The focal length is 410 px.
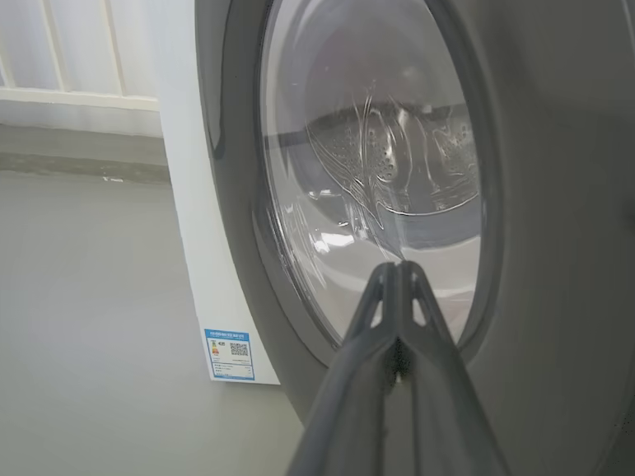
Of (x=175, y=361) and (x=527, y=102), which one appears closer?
(x=527, y=102)

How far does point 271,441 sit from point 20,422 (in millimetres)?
373

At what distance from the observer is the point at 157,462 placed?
2.044 feet

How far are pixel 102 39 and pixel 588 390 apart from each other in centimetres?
149.7

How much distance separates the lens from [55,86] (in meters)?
1.390

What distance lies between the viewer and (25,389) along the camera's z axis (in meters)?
0.738

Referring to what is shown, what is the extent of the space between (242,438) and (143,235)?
675 millimetres

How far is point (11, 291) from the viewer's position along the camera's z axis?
3.116 ft

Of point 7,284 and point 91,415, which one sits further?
point 7,284

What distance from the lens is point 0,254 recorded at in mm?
1064

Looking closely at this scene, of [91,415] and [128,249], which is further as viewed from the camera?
[128,249]

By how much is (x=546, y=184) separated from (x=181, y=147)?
1.493 feet

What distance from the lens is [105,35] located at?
126.2 centimetres

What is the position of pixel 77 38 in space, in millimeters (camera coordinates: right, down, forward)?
(-707, -594, 1291)

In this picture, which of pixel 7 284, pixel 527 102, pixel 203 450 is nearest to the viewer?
pixel 527 102

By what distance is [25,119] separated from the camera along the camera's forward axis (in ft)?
5.181

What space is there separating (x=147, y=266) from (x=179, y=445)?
1.592 feet

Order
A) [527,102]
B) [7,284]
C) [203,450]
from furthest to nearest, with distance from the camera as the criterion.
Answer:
[7,284] > [203,450] > [527,102]

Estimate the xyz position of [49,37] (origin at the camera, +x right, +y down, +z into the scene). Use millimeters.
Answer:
(-787, -595, 1295)

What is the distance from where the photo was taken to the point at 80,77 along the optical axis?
4.454ft

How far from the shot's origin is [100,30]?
125.6 cm

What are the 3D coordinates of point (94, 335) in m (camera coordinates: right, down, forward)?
(-0.403, 0.178, 0.840)

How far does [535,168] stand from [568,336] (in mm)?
53
